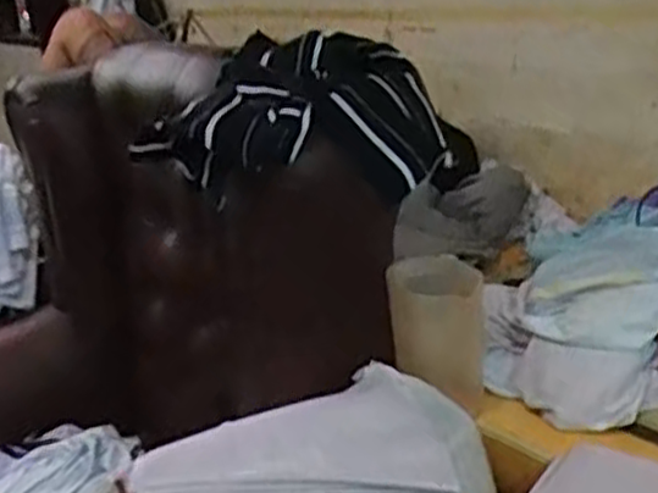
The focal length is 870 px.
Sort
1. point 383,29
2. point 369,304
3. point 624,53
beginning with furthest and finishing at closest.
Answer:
point 383,29 > point 624,53 > point 369,304

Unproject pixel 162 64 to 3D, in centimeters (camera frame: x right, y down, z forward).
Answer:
(-26.1, -28.7, 137.4)

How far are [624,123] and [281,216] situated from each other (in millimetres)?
935

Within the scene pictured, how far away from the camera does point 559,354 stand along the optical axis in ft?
3.655

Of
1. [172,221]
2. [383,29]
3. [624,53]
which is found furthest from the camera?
[383,29]

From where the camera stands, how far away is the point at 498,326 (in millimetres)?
1256

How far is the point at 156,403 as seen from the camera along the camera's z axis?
57.46 inches

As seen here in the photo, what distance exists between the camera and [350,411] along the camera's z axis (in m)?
1.034

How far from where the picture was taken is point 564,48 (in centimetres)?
176.3

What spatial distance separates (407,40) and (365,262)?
108.2 centimetres

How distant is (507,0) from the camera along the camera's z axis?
1823mm

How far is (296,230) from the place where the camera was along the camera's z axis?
100.8 centimetres

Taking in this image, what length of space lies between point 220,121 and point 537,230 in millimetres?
943

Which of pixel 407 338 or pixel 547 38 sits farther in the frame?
pixel 547 38

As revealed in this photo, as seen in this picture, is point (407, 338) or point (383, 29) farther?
point (383, 29)

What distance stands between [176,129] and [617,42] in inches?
39.41

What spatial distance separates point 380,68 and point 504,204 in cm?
73.6

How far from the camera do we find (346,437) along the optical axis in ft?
3.246

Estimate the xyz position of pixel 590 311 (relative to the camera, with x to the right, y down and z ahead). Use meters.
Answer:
(0.354, 0.088, 1.164)

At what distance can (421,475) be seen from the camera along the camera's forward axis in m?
0.975

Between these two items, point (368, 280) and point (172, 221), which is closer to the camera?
point (368, 280)

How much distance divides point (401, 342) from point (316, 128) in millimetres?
337

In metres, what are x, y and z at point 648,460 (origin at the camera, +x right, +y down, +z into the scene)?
(0.370, 0.248, 0.992)
